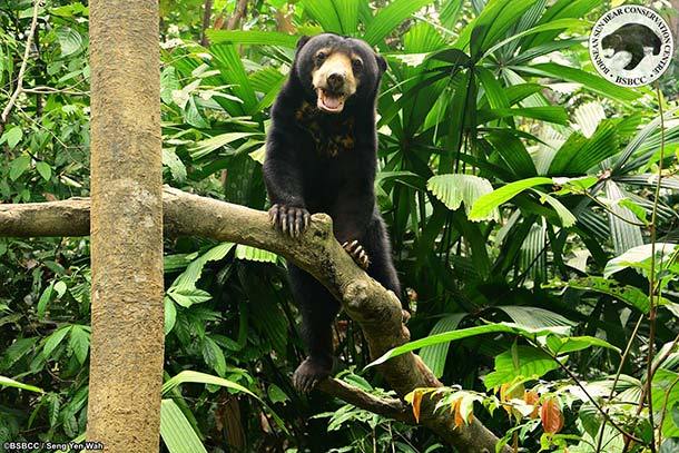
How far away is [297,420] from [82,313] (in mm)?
1521

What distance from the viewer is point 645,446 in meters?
2.19

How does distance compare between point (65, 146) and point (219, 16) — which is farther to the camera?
point (219, 16)

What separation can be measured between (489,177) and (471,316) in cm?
92

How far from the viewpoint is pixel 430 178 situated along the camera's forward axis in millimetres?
4742

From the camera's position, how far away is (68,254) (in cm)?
480

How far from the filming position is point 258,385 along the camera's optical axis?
4.99m

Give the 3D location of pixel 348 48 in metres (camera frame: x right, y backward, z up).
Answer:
(0.04, -4.09, 0.82)

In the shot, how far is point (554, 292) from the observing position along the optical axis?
575cm

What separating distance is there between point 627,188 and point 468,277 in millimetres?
1128

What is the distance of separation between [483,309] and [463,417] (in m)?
2.93

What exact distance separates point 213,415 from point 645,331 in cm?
268

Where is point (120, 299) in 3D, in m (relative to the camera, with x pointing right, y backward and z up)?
(-0.52, -2.10, -0.17)

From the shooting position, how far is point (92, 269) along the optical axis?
2174mm

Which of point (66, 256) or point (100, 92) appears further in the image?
point (66, 256)

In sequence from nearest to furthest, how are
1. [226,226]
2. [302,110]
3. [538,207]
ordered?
1. [226,226]
2. [302,110]
3. [538,207]

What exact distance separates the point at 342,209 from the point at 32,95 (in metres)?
2.23

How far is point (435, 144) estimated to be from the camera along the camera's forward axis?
5.27 metres

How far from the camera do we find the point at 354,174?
3.96 meters

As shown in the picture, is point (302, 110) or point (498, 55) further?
point (498, 55)

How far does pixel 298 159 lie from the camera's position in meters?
3.98

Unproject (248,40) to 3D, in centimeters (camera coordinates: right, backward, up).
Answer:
(-50, -492, 103)

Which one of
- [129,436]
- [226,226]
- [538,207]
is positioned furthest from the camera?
[538,207]
